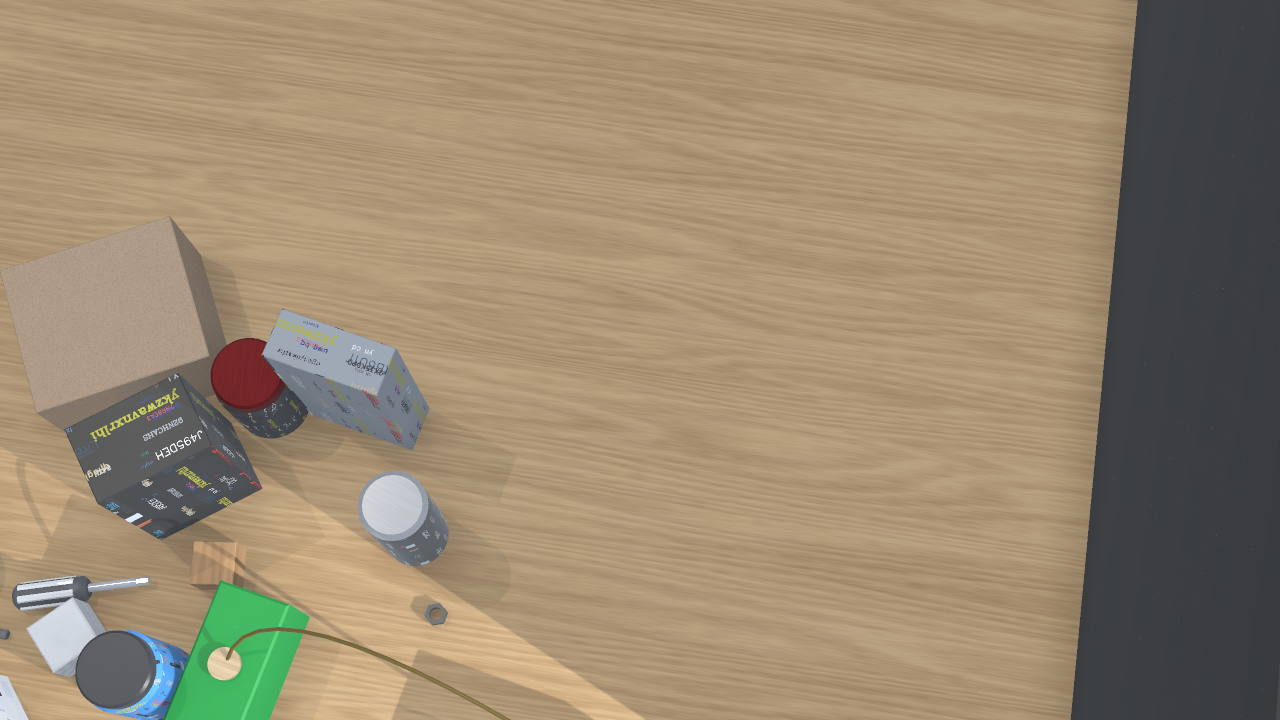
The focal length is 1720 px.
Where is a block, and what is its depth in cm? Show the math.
Position in the image: (65, 634)
Edges: (43, 656), (97, 619)
Size in pixels = √((97 − 43)² + (656 − 619)²) = 65 px
Physical size ≈ 4.9 cm
Depth = focal length × physical size ÷ size in pixels = 1720 × 4.9 ÷ 65 = 129.7 cm
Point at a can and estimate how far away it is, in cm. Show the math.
Position in the image: (403, 518)
Edges: (379, 542), (428, 495)
Size in pixels = √((428 − 379)² + (542 − 495)²) = 68 px
Physical size ≈ 5.1 cm
Depth = focal length × physical size ÷ size in pixels = 1720 × 5.1 ÷ 68 = 129.0 cm
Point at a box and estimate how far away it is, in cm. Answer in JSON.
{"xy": [347, 378], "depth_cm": 124.9}
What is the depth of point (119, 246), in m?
1.372
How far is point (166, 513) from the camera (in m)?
1.351
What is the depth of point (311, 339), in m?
1.257
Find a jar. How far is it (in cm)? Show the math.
Position in the image: (255, 390)
Edges: (226, 409), (278, 377)
Size in pixels = √((278 − 226)² + (409 − 377)²) = 61 px
Physical size ≈ 4.7 cm
Depth = focal length × physical size ÷ size in pixels = 1720 × 4.7 ÷ 61 = 132.5 cm
